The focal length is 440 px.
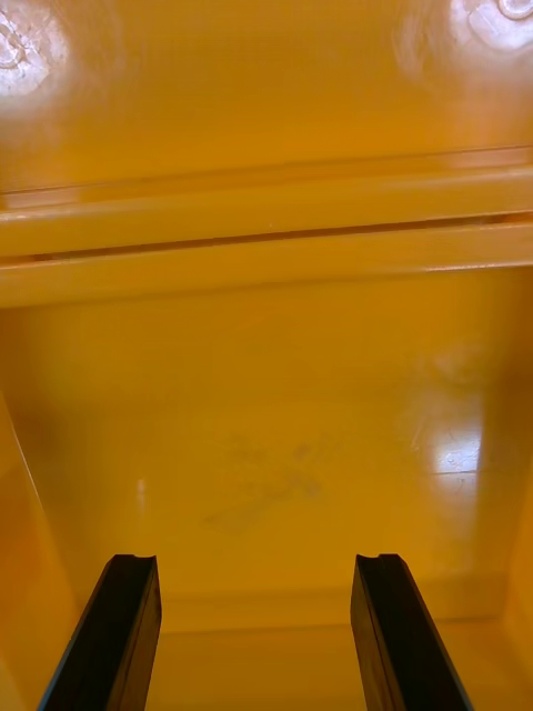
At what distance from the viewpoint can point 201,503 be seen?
270 mm

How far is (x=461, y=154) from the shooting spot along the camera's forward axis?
193mm

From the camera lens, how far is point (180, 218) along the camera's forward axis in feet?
0.466

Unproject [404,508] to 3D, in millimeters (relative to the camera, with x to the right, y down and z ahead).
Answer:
(93, 96, 274)

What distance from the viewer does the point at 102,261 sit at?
0.484 ft

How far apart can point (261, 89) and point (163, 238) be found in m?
0.089

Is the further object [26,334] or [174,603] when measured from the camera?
[174,603]

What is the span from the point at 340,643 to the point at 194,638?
0.105 meters

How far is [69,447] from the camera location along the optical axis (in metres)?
0.253

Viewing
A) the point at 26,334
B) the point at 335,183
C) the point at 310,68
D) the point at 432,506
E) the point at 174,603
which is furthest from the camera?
the point at 174,603

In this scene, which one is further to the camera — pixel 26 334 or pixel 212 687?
pixel 212 687

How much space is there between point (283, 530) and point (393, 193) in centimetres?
21.7

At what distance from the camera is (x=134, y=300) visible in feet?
0.721

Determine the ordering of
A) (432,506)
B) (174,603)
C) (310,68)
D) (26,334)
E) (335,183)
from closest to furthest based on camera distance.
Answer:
1. (335,183)
2. (310,68)
3. (26,334)
4. (432,506)
5. (174,603)

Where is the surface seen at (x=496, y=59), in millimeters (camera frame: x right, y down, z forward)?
(99, -123, 180)

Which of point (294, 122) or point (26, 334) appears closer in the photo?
point (294, 122)

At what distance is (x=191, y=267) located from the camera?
149 mm

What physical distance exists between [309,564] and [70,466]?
167mm

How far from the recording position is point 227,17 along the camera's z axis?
0.172 m

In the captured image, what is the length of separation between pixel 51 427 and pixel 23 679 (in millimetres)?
143

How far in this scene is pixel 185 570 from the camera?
0.293 m

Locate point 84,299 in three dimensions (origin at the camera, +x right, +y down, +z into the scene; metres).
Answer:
(-0.060, -0.020, 0.153)

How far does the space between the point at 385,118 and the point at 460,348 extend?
120mm
